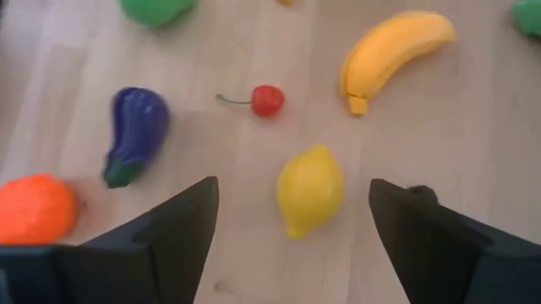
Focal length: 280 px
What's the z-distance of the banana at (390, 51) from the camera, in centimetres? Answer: approximately 19.0 centimetres
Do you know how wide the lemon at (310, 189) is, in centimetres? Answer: approximately 4.7 centimetres
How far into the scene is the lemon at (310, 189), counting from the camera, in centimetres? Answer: approximately 16.6 centimetres
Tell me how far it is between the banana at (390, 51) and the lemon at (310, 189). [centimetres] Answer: approximately 11.2 centimetres
